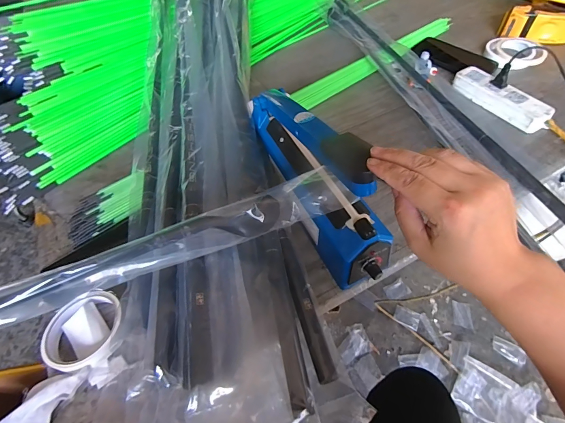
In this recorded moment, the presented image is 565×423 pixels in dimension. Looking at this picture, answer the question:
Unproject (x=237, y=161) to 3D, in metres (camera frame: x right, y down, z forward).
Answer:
(-0.057, -0.065, 0.421)

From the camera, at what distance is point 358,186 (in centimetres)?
29.0

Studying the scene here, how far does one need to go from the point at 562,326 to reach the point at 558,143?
16.60 inches

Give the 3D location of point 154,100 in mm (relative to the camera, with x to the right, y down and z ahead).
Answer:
(-226, -199, 586)

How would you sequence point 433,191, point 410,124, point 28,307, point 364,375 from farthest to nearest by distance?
point 364,375 > point 410,124 > point 28,307 > point 433,191

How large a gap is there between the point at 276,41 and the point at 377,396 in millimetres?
783

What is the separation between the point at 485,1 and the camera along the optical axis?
2.564 ft

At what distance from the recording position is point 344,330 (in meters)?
1.09

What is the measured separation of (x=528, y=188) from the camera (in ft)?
1.43

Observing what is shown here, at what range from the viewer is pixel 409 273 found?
1.18m

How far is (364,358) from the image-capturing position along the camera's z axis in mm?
1032

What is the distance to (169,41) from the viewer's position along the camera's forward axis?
723 mm

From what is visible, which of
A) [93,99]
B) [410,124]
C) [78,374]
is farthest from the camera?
[93,99]

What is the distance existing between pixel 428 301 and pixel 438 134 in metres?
0.81

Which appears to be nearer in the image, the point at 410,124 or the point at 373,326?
the point at 410,124

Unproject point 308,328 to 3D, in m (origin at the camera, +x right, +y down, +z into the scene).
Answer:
(0.026, 0.116, 0.314)

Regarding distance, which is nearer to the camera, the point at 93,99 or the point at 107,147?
the point at 107,147

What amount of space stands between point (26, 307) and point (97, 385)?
0.14 meters

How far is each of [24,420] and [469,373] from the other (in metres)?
1.06

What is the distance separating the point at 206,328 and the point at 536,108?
0.59m

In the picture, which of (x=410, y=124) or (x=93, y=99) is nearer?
(x=410, y=124)

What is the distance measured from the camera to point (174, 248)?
1.040 ft

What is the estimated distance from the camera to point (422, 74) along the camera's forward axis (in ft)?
1.98
